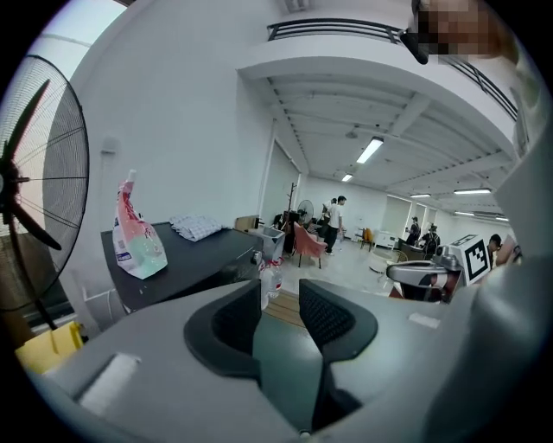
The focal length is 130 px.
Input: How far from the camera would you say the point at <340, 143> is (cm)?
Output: 252.4 centimetres.
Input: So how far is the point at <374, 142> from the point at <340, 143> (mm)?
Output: 1077 millimetres.
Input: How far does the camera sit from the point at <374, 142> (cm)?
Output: 158.1 centimetres.
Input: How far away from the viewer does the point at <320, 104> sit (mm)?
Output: 1505 millimetres.
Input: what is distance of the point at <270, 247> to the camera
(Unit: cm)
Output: 173.0 centimetres.
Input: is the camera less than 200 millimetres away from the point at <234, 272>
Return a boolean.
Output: False
